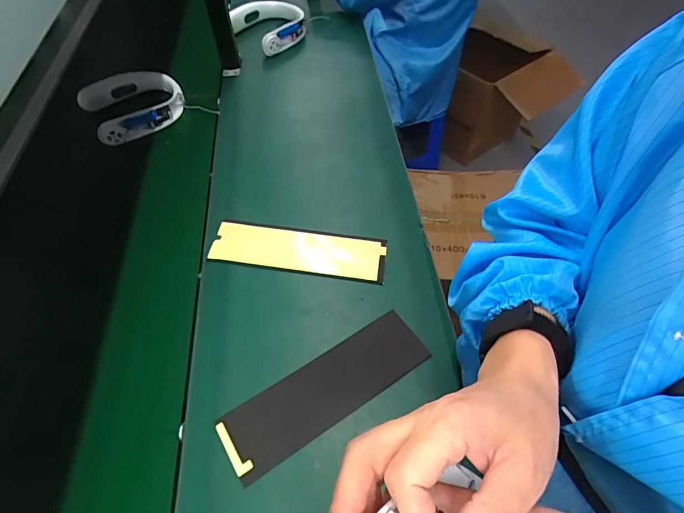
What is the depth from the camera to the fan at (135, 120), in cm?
87.4
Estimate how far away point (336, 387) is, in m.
0.532
